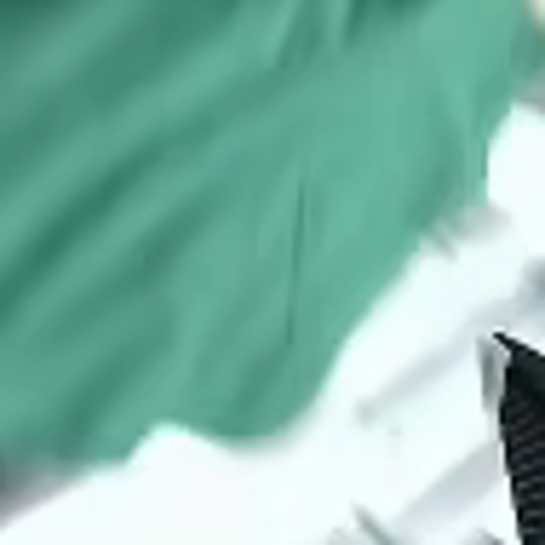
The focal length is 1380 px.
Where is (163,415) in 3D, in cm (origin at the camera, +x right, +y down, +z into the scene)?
(-3.1, 4.0, 39.1)

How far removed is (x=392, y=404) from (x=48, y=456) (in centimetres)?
19.0

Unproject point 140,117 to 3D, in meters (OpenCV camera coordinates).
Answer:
(-0.029, -0.035, 0.306)

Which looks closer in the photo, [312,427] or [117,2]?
[117,2]

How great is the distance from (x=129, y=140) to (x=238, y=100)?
3.3 cm

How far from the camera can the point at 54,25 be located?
268mm

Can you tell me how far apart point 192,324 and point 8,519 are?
75mm

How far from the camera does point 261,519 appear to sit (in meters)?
0.501

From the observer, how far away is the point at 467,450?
0.606 m

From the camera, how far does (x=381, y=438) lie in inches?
21.11

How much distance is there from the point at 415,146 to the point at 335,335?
73 millimetres

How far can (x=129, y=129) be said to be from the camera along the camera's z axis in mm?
306

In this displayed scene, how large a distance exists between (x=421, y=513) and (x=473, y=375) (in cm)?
7.0

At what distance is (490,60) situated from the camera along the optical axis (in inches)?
16.08

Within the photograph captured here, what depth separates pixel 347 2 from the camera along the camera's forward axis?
13.26 inches

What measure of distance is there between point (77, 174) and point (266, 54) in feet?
0.183

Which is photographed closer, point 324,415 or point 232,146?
point 232,146

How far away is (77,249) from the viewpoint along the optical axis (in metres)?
0.319

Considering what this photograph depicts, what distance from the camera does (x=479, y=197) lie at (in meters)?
0.478

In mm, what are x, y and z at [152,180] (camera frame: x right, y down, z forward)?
(-28, -22, 323)

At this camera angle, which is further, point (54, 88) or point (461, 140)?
point (461, 140)
